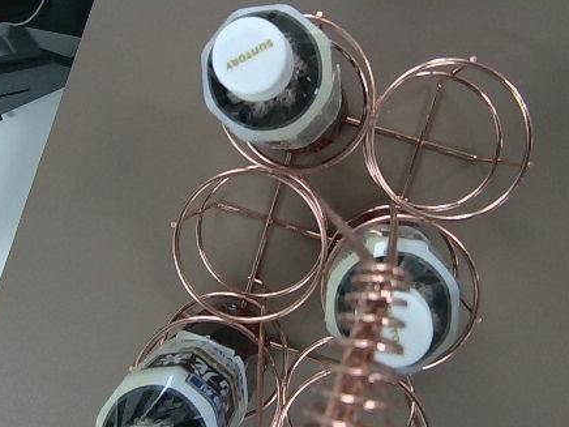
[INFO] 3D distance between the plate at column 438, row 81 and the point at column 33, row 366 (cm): Not visible.
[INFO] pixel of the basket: column 252, row 242
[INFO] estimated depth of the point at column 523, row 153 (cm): 43.3
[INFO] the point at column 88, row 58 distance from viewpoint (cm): 44.8
